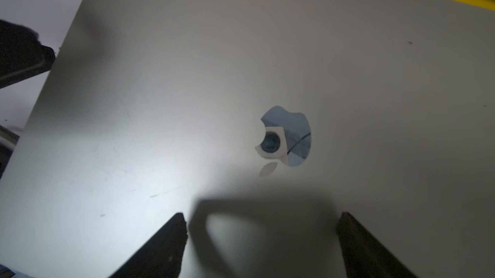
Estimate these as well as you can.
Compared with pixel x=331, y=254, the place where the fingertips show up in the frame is higher.
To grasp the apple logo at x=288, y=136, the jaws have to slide right.
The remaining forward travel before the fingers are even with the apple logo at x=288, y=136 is 2.6 centimeters.
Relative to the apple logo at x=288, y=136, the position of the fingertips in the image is lower.
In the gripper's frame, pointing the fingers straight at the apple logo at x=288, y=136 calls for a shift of 1.5 centimeters to the right and 3.2 centimeters up.
